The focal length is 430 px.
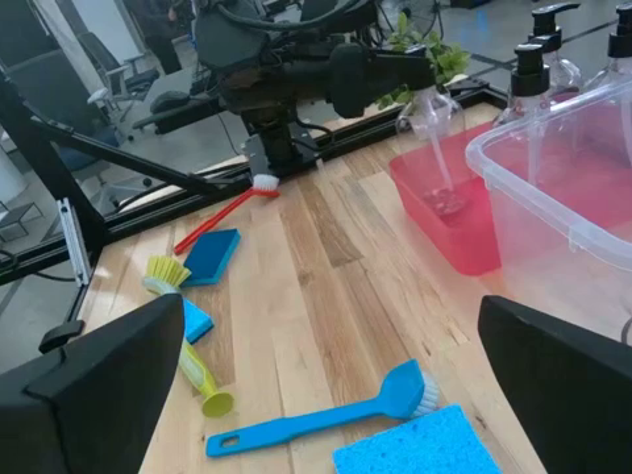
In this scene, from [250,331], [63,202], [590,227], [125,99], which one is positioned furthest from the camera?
[125,99]

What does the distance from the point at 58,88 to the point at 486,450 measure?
3621 millimetres

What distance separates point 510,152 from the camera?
36.3 cm

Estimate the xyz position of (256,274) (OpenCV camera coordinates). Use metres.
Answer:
(-0.076, 0.047, 0.536)

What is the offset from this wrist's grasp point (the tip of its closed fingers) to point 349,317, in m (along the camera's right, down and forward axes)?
(0.028, 0.062, 0.320)

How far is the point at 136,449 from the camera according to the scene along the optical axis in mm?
81

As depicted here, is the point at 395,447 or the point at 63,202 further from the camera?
the point at 63,202

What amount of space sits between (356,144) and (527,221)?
45.3 centimetres

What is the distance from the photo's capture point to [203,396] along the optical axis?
0.410 meters

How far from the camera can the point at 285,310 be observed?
46.8 cm

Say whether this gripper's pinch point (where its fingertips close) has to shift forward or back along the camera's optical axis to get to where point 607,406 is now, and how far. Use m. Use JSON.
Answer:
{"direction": "back", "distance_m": 0.038}

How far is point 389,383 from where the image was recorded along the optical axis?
1.110 ft

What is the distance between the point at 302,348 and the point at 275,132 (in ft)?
1.308

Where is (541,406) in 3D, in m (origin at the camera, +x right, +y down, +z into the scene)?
(0.045, 0.034, 0.087)

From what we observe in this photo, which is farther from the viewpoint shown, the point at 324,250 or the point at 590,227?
the point at 324,250

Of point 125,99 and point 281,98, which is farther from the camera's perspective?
point 125,99

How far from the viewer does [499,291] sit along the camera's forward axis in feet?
1.369

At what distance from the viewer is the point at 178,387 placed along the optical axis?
42.8 centimetres

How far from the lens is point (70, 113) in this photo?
3.112m

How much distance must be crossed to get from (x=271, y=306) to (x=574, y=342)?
416mm

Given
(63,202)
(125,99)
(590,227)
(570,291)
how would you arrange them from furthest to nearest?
(125,99) > (63,202) > (570,291) > (590,227)

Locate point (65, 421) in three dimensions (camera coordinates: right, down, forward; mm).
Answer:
(-36, 27, 59)

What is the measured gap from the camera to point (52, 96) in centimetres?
300.8

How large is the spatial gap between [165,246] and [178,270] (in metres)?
0.139

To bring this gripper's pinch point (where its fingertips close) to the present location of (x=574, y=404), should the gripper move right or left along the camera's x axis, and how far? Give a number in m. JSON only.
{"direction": "right", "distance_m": 0.042}

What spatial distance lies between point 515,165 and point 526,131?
0.029m

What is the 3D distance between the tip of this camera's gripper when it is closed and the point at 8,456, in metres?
0.074
